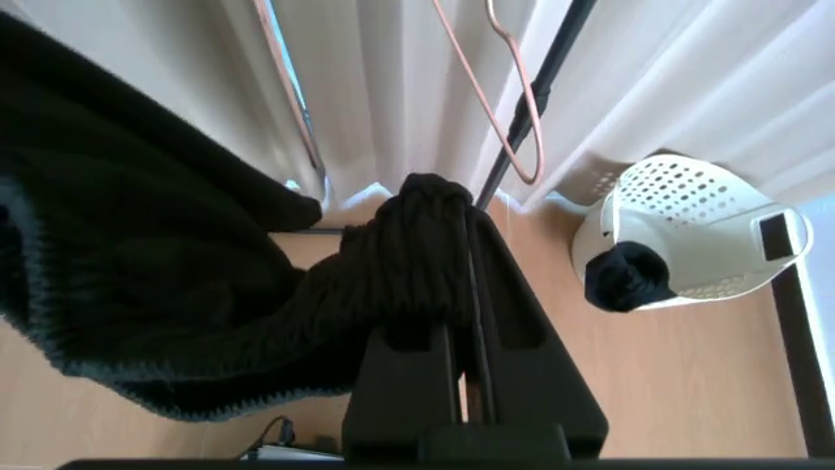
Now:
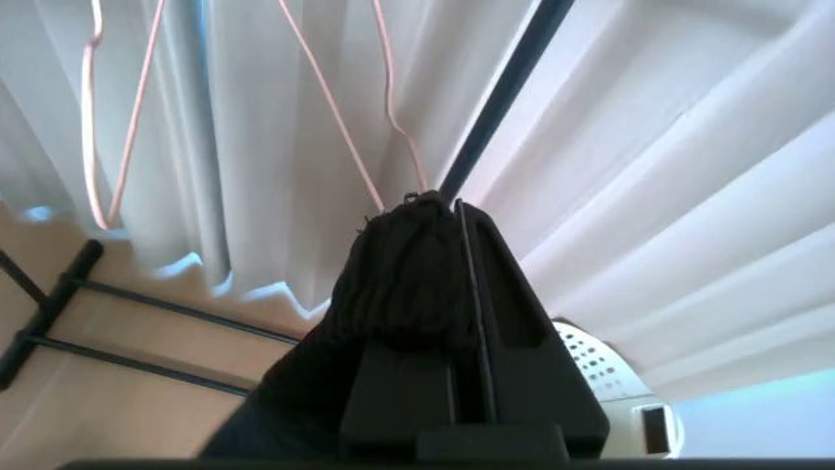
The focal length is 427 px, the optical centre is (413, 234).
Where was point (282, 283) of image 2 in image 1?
[376, 184]
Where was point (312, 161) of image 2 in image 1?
[384, 59]
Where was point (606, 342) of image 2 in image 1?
[715, 163]
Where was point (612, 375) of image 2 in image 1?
[725, 194]
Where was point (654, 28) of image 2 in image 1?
out of view
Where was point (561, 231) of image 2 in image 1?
[662, 59]
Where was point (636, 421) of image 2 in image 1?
[756, 232]
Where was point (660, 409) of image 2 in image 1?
[780, 216]
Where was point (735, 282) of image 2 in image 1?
out of view
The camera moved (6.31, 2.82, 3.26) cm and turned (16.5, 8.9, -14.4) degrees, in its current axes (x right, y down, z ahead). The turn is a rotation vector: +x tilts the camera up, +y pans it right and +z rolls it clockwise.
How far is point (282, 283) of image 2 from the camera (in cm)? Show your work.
Same point in image 1: (376, 184)
Lens distortion: small
Corrected for the turn = (376, 184) rotated by (-16.5, -8.9, 14.4) degrees = (306, 291)
Disparity in x = 306 - 282 = 24 px
Pixels from centre = 306 - 413 = -107 px
Depth = (focal length * move right - pixels from centre * move ahead) / disparity = (427 * 6.31 - (-107) * 3.26) / 24 = (2694.37 - (-348.82)) / 24 = 3043.19 / 24 = 126.8 cm
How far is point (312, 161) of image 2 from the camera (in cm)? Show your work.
Same point in image 1: (384, 59)
Lens distortion: small
Corrected for the turn = (384, 59) rotated by (-16.5, -8.9, 14.4) degrees = (348, 179)
Disparity in x = 348 - 312 = 36 px
Pixels from centre = 348 - 413 = -65 px
Depth = (focal length * move right - pixels from centre * move ahead) / disparity = (427 * 6.31 - (-65) * 3.26) / 36 = (2694.37 - (-211.9)) / 36 = 2906.27 / 36 = 80.7 cm
